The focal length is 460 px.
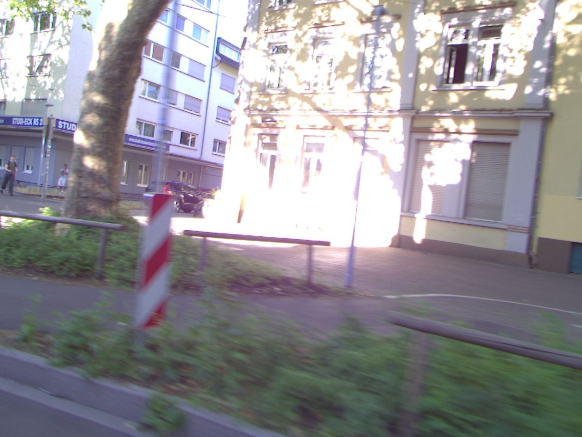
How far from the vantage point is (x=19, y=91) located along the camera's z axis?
3067 cm

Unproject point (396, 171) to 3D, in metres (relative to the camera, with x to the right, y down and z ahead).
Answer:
(3.78, -1.65, 16.51)

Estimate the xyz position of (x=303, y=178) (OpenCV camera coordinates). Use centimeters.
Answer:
(50, -162, 1907)

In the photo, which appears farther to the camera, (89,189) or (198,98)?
(198,98)

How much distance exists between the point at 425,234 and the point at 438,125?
11.9ft

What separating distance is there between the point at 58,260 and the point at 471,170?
43.2ft

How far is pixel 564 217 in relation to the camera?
13753 mm

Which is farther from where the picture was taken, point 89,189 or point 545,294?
point 545,294

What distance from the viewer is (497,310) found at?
767cm

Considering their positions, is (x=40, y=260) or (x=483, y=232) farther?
(x=483, y=232)

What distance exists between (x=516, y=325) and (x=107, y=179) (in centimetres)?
740

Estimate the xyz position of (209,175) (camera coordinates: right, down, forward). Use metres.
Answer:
(-7.02, -3.54, 39.56)

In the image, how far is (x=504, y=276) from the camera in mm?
11977

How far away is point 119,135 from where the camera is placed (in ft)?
29.0

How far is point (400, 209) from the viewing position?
1644cm

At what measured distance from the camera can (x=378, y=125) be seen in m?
17.1

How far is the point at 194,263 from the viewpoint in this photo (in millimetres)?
6764

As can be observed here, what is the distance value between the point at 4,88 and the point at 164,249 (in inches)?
1381

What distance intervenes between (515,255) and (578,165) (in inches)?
123

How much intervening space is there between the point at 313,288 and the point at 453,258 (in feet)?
30.4

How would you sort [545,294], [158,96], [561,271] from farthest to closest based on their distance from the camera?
1. [158,96]
2. [561,271]
3. [545,294]

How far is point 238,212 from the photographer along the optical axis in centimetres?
2003

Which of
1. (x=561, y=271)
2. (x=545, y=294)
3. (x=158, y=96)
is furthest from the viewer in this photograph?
(x=158, y=96)
